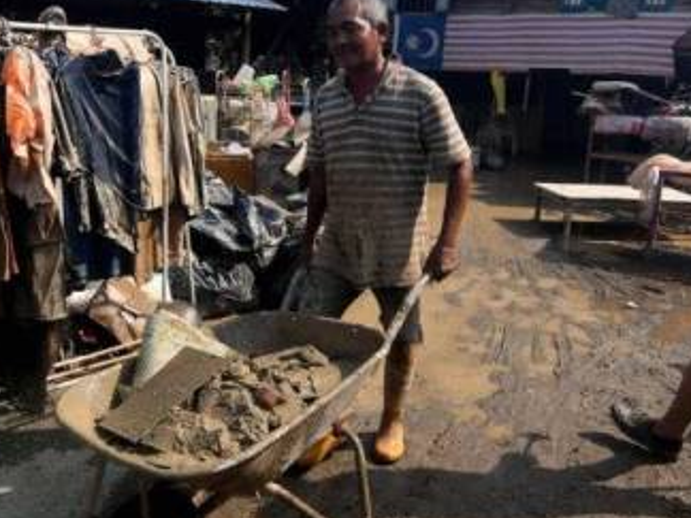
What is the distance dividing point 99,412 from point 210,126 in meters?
8.26

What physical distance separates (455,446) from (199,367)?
161 centimetres

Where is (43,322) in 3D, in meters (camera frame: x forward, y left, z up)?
(3.21, 1.38, -0.29)

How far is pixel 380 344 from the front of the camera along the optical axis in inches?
110

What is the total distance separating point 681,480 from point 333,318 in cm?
177

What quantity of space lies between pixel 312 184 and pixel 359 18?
845 millimetres

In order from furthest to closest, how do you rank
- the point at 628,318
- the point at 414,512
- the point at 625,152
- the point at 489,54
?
the point at 489,54 → the point at 625,152 → the point at 628,318 → the point at 414,512

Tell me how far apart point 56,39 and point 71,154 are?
0.84 m

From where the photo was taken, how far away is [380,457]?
11.1ft

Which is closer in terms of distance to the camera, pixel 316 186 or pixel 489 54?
pixel 316 186

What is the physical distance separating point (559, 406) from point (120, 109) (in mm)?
2881

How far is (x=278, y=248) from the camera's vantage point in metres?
5.38

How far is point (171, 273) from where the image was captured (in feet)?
16.0

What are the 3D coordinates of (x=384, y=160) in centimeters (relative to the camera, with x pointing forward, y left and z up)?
(300, -17, 42)

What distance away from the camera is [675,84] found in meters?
14.0

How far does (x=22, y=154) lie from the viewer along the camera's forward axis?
2819 millimetres

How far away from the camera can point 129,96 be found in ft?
11.2

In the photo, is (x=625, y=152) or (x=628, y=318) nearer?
(x=628, y=318)

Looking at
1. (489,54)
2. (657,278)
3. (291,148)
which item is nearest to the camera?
(657,278)

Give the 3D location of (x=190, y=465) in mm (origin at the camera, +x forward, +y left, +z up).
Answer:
(2042, 441, -585)

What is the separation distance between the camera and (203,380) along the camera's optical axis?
2.47 meters

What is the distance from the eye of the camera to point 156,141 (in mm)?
3600

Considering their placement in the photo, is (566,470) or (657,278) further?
(657,278)
